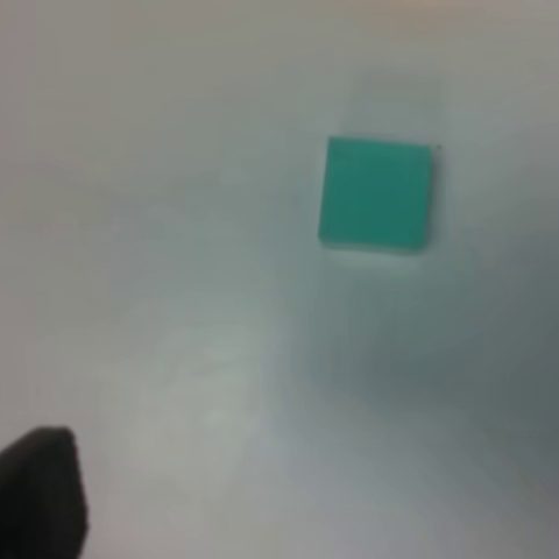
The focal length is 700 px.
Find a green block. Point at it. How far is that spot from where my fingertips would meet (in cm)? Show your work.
Where the fingertips would meet: pixel (359, 464), depth ≈ 12.0 cm
Green block: pixel (376, 181), depth ≈ 27.3 cm
Ahead = object depth - fingertip depth = 27.3 - 12.0 = 15.3 cm
Right of the fingertips ≈ 1.3 cm
Down from the fingertips ≈ -7.1 cm
Total distance = √(ahead² + right² + down²) = √(15.3² + 1.3² + (-7.1)²) = 16.9 cm
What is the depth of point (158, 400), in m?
0.303
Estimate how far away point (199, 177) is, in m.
0.314
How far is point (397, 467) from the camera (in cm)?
29.4
